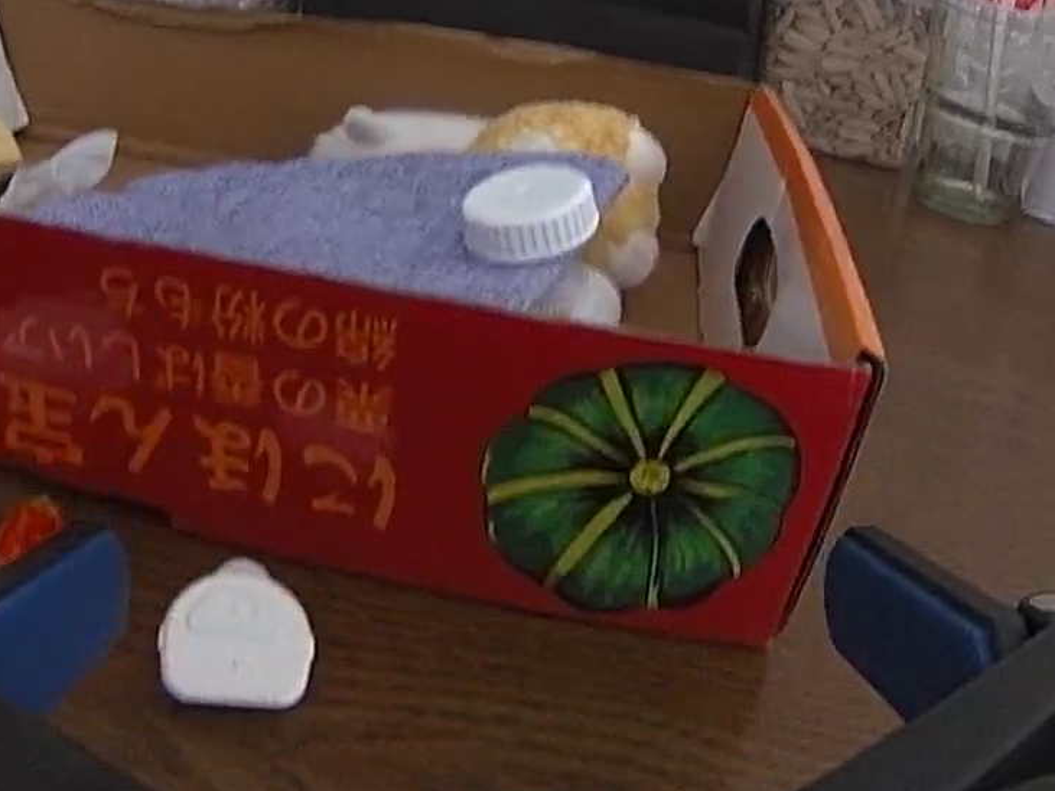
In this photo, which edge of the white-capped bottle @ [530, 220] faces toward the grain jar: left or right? right
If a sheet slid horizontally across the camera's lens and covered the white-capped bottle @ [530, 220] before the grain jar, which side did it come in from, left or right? left
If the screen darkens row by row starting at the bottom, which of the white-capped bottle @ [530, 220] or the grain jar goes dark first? the white-capped bottle
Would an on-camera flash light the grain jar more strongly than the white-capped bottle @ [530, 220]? no
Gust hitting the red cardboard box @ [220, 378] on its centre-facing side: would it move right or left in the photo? left
